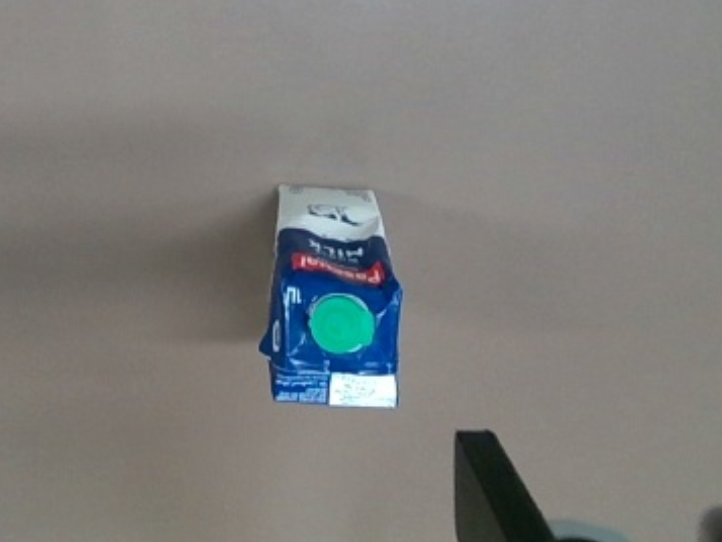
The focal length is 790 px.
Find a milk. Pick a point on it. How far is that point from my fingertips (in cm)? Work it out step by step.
Where the fingertips would meet: at (224, 445), depth: about 16.4 cm
Milk: at (334, 322), depth: about 42.7 cm
Forward = object depth - fingertip depth = 42.7 - 16.4 = 26.3 cm
Right of the fingertips: about 4.3 cm
Down from the fingertips: about 2.8 cm
Distance = sqrt(forward^2 + right^2 + down^2) = sqrt(26.3^2 + 4.3^2 + 2.8^2) = 26.8 cm
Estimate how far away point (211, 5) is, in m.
0.597
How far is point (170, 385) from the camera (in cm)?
65.3
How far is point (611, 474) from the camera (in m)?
0.674
